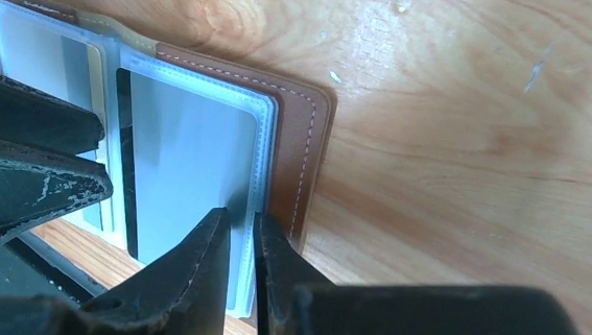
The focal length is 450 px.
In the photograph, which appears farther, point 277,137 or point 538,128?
point 277,137

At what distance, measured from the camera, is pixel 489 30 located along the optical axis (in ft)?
0.322

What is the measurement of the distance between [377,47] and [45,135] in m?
0.115

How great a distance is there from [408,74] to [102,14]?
0.110 meters

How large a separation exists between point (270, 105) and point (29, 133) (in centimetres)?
8.5

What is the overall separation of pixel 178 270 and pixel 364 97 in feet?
0.210

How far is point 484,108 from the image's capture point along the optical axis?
105 millimetres

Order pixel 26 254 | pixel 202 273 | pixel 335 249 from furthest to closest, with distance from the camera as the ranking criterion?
pixel 26 254, pixel 335 249, pixel 202 273

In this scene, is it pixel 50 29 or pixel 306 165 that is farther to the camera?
pixel 50 29

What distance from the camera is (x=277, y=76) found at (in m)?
0.128

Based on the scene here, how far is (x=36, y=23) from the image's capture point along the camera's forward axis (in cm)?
15.9

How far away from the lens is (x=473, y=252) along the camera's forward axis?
12.1 cm

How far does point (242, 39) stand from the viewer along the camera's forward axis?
0.129 m

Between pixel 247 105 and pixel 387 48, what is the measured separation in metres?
0.043

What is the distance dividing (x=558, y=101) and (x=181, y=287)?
85 mm

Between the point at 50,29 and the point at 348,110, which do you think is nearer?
the point at 348,110

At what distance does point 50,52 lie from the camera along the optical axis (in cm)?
16.1

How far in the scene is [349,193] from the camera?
0.133 metres

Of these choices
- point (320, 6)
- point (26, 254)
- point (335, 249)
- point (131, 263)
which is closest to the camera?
point (320, 6)

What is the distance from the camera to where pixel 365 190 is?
13.0 centimetres

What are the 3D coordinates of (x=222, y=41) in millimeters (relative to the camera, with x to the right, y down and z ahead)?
(-22, -38, 133)

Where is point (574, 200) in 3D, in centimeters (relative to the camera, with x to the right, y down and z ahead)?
(6.2, 0.7, 10.4)

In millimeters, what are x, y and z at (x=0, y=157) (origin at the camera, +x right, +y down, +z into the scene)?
(-80, -3, 115)
